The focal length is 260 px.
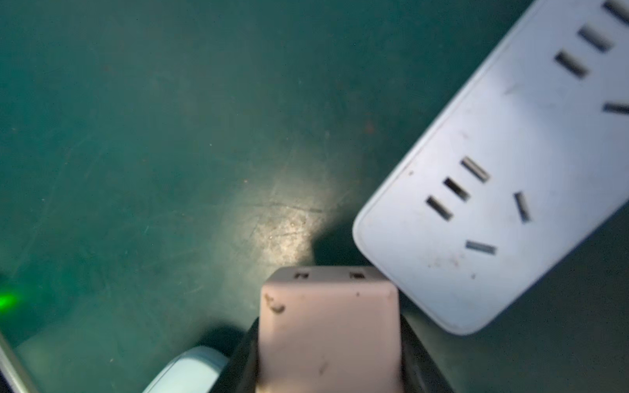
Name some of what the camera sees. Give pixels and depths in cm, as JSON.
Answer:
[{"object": "pink charger", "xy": [328, 368], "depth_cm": 7.3}]

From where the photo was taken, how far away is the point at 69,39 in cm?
13.3

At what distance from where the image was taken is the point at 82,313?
15.5 centimetres

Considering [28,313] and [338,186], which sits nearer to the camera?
[338,186]

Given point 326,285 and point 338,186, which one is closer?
point 326,285

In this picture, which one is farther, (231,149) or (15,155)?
(15,155)

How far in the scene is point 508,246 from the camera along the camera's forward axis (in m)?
0.068

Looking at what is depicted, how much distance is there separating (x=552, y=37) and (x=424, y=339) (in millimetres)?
100

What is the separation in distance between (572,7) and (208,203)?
13.4cm

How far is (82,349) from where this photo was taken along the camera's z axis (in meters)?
0.158

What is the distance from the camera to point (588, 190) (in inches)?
2.43

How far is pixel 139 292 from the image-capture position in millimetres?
141

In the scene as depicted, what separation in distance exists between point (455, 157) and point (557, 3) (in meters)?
0.040

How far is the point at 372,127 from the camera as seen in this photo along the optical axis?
9.9cm

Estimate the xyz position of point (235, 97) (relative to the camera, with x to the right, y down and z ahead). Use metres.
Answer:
(-0.034, -0.040, 0.113)

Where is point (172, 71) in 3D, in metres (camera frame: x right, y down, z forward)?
(-0.064, -0.053, 0.119)

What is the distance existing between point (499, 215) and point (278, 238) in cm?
8.1

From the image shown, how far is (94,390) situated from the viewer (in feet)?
0.525
